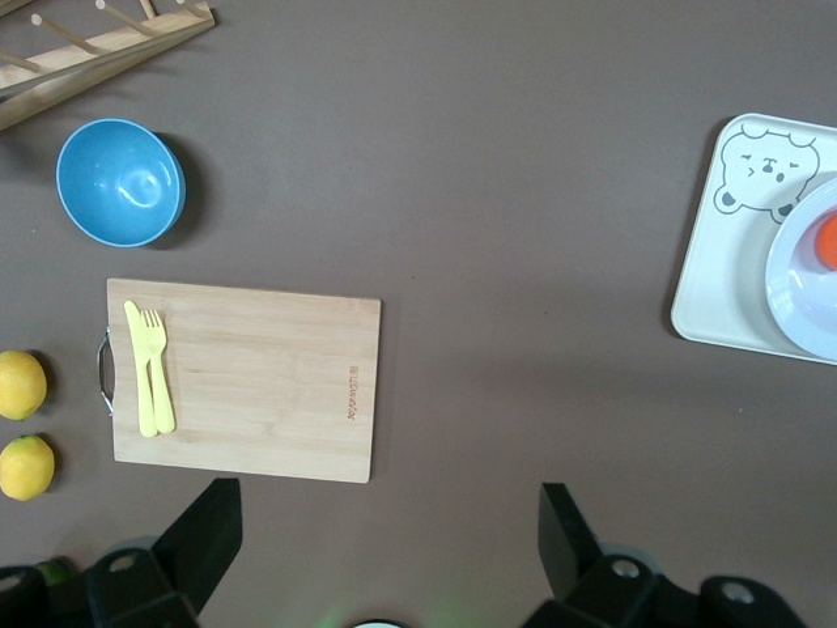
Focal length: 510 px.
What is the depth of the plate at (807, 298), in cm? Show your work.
Real span: about 17.4 cm
Edges: (801, 202), (801, 347)
Apparent span = 347 - 202 = 145 px
Distance = focal length * real span / apparent span = 510 * 17.4 / 145 = 61.2 cm
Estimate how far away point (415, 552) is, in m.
0.682
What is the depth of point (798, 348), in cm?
62.2
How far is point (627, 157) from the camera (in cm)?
58.4
